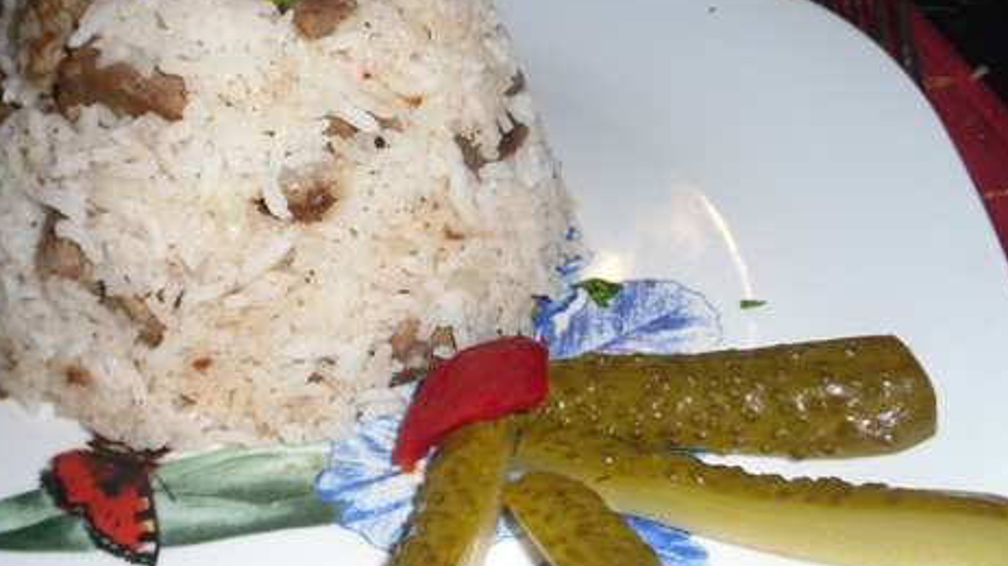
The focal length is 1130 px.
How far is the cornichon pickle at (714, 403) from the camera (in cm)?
20.9
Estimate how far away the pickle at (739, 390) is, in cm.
20.9
